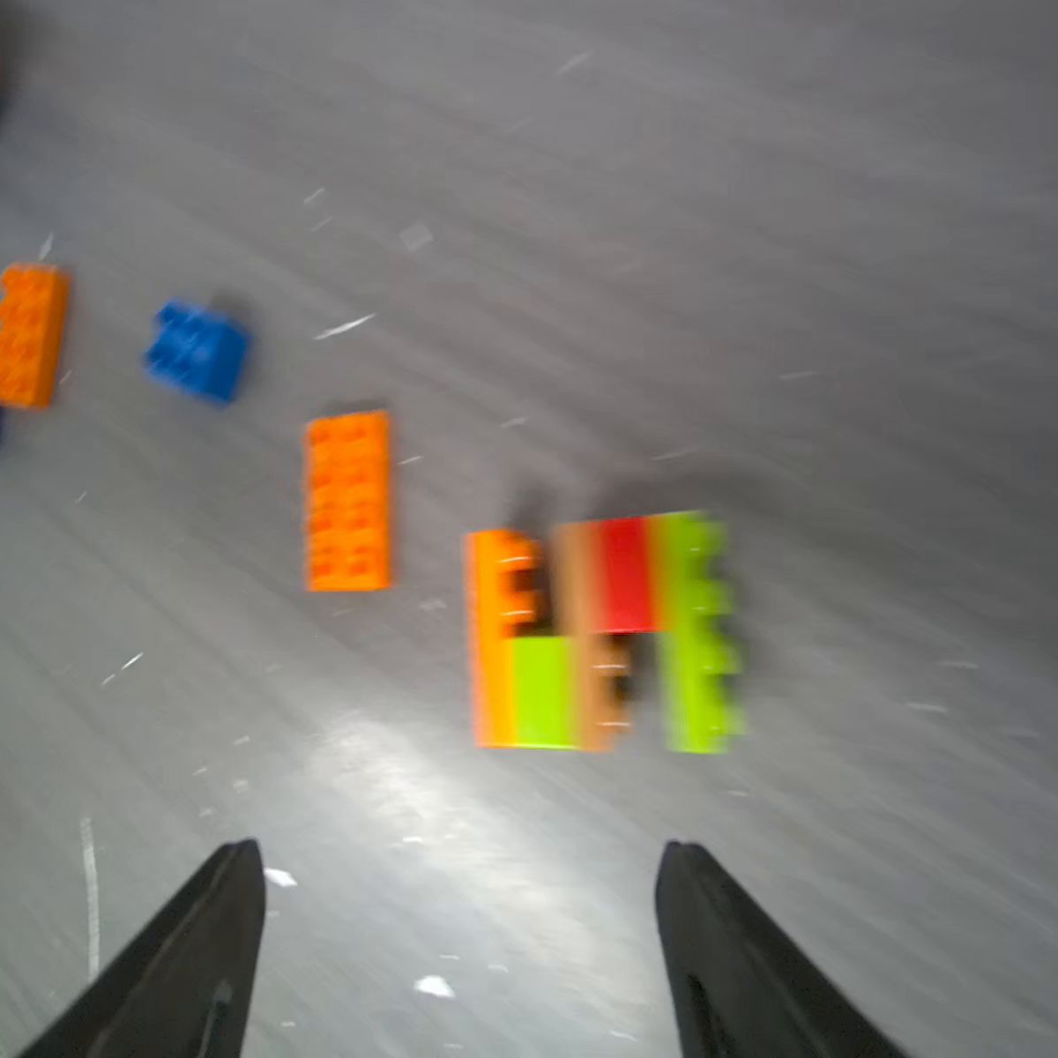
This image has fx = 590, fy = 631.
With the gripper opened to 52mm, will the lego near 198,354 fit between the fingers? Yes.
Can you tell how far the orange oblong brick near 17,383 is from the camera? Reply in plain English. Approximately 294mm.
